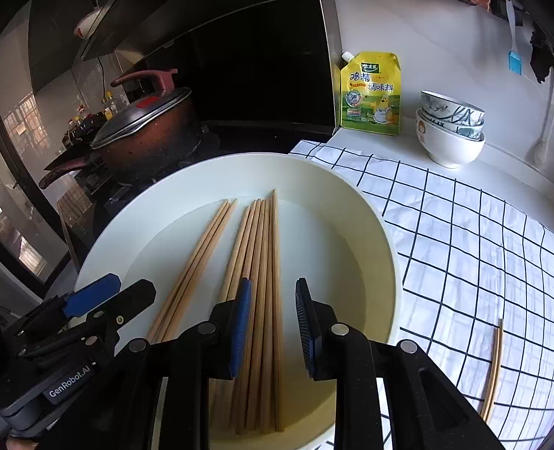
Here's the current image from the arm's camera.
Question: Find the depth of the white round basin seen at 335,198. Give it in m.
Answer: Roughly 0.208m from the viewpoint.

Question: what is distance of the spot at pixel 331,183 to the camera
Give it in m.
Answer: 0.205m or so.

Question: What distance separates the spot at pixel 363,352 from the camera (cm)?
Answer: Maybe 6.2cm.

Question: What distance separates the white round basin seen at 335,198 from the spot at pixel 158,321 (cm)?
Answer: About 21.0cm, straight-line.

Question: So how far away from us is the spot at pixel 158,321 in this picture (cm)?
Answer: Looks like 18.6cm.

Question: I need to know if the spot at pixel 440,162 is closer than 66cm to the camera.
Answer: yes

